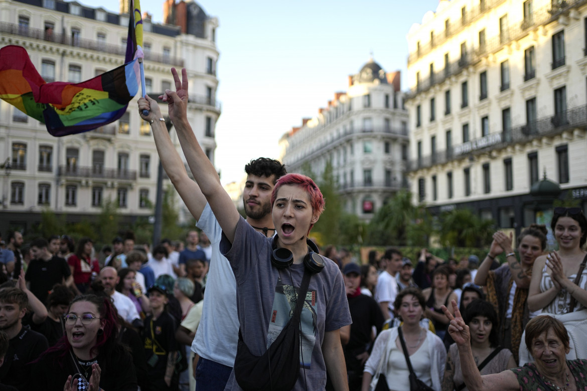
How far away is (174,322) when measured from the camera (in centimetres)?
592

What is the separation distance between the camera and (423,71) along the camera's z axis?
139 feet

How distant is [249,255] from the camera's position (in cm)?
240

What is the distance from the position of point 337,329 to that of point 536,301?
8.98 ft

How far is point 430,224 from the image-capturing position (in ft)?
111

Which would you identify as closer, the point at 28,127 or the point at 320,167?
the point at 28,127

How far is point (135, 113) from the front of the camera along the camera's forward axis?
47031 mm

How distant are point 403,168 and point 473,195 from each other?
1039 inches

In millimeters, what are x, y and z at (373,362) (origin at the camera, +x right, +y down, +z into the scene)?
(834, 1739, 5121)

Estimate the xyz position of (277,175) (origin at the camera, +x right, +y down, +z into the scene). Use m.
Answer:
(-0.12, -0.15, 3.61)

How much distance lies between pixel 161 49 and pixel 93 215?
1713 cm

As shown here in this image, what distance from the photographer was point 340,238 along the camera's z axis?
35.7m

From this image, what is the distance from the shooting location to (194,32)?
5075cm

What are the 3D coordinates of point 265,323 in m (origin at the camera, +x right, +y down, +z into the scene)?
(-0.13, 0.61, 2.33)

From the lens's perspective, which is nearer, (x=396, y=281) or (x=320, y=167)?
(x=396, y=281)

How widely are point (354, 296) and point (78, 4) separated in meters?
46.7

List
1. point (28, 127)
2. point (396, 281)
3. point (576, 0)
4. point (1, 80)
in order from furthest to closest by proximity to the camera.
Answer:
point (28, 127), point (576, 0), point (396, 281), point (1, 80)

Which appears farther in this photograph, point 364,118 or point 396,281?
point 364,118

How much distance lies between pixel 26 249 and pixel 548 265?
11.1 meters

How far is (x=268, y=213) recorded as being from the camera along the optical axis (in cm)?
346

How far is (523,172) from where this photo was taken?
102 ft

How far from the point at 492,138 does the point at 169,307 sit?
31318 millimetres

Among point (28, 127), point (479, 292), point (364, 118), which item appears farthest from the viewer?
point (364, 118)
